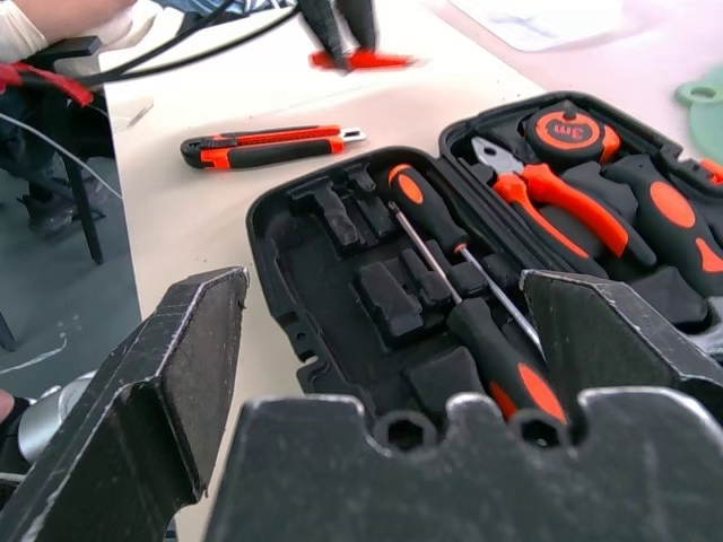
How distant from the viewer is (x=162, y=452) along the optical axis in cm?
6.2

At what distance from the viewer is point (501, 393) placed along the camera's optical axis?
0.701 feet

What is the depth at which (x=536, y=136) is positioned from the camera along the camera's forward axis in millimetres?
329

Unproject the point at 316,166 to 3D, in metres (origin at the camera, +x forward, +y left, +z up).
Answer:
(0.376, 0.035, 0.084)

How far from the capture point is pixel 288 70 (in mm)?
487

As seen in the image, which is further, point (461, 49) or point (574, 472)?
point (461, 49)

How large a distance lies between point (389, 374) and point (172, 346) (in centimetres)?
19.0

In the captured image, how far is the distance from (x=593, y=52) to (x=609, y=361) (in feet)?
1.638

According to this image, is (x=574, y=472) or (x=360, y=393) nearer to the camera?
(x=574, y=472)

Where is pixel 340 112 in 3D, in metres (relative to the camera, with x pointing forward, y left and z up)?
(0.425, 0.017, 0.147)

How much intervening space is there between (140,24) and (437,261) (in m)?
1.080

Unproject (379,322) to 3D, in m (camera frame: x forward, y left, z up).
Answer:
(0.256, -0.011, -0.031)

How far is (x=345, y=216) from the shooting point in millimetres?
299

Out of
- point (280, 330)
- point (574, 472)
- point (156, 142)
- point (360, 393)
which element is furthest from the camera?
point (156, 142)

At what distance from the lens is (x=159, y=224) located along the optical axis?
13.70 inches

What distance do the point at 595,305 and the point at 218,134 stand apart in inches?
14.93

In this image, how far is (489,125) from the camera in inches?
13.63

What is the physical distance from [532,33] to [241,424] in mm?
550

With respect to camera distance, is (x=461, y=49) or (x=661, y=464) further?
(x=461, y=49)

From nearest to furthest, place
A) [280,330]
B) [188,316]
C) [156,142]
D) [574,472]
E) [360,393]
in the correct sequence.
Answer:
[574,472] → [188,316] → [360,393] → [280,330] → [156,142]

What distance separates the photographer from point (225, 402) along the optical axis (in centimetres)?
8.3

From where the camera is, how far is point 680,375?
0.189ft

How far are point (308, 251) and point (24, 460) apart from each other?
0.295 metres
